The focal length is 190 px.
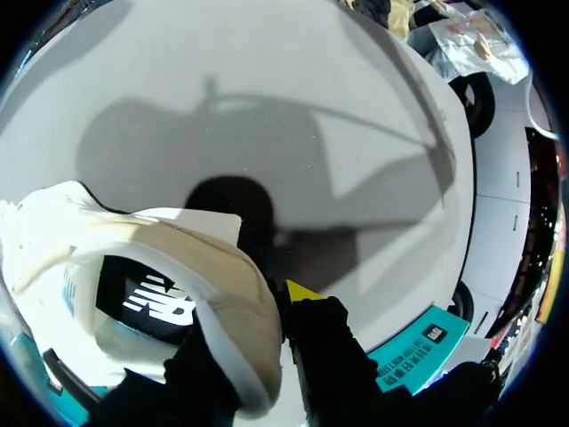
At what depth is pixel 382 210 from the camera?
0.20 m

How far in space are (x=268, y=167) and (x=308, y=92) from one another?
8.4cm

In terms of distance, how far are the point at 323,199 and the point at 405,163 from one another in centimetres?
14.6

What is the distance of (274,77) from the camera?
0.14m

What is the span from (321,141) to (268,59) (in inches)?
3.81

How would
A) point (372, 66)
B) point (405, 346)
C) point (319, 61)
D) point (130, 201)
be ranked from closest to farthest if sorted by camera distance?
point (130, 201) < point (319, 61) < point (372, 66) < point (405, 346)

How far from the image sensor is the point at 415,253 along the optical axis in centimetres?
24.1

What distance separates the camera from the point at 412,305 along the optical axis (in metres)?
0.28

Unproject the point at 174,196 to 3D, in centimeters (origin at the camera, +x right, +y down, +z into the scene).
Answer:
(-7.9, -1.3, 12.7)

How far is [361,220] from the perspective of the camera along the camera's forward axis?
7.38 inches

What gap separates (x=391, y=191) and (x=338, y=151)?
0.09 m

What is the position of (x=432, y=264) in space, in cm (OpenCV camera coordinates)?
(31.4, 10.5, 27.8)

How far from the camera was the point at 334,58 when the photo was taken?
0.15m

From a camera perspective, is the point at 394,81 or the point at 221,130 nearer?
the point at 221,130

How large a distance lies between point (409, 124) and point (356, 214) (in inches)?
6.74

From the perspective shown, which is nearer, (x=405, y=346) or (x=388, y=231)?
(x=388, y=231)

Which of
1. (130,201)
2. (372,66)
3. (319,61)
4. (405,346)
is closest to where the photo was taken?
(130,201)

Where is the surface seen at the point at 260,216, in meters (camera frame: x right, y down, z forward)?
(-0.015, 0.003, 0.151)

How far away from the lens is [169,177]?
124 millimetres

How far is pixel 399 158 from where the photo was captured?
199mm

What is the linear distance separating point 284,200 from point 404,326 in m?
0.39

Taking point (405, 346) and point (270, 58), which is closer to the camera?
point (270, 58)

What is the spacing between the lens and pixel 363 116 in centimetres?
17.3
